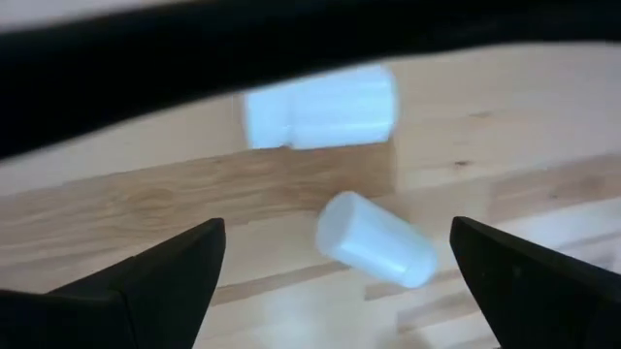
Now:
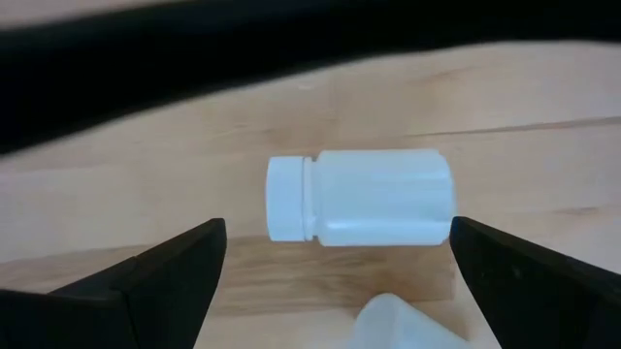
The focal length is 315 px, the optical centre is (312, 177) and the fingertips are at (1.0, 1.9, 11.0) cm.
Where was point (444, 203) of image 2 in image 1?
[385, 106]
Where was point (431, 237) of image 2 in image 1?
[376, 135]
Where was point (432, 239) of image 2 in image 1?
[377, 136]
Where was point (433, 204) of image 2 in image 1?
[377, 109]
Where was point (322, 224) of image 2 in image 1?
[293, 129]
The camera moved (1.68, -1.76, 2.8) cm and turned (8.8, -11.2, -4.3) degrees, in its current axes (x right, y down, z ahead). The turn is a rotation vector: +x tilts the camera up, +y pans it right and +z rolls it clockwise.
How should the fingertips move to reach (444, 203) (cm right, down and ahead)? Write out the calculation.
In image 1: (385, 106)
Lens distortion: small
With the camera's turn undone = (385, 106) rotated by (-8.8, 11.2, 4.3) degrees = (455, 161)
Disparity in y = 161 - 203 = -42 px
Pixels from centre = 161 - 177 = -16 px
Depth = (focal length * move down - pixels from centre * move ahead) / disparity = (315 * (-1.76) - (-16) * 2.8) / (-42) = (-554.4 - (-44.8)) / (-42) = -509.6 / (-42) = 12.1 cm
Right of the camera = (x - centre x) * depth / focal length = (444 - 312) * 12.1 / 315 = 5.1 cm
Down from the camera = (y - centre y) * depth / focal length = (203 - 177) * 12.1 / 315 = 1.0 cm
From the fingertips = (right, down, depth) - fingertips = (5.1, 1.0, 12.1) - (1.0, 1.9, 11.0) = (4.1, -0.9, 1.1) cm
If I closed now, would that point be between the fingertips? maybe
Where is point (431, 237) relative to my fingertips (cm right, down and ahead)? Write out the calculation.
In image 1: (376, 135)
Lens distortion: small
With the camera's turn undone = (376, 135) rotated by (-8.8, 11.2, 4.3) degrees = (444, 190)
Disparity in y = 190 - 237 = -47 px
Pixels from centre = 190 - 177 = 13 px
Depth = (focal length * move down - pixels from centre * move ahead) / disparity = (315 * (-1.76) - 13 * 2.8) / (-47) = (-554.4 - 36.4) / (-47) = -590.8 / (-47) = 12.6 cm
Right of the camera = (x - centre x) * depth / focal length = (431 - 312) * 12.6 / 315 = 4.8 cm
Down from the camera = (y - centre y) * depth / focal length = (237 - 177) * 12.6 / 315 = 2.4 cm
From the fingertips = (right, down, depth) - fingertips = (4.8, 2.4, 12.6) - (1.0, 1.9, 11.0) = (3.8, 0.5, 1.6) cm
If I closed now, would that point be between the fingertips? maybe
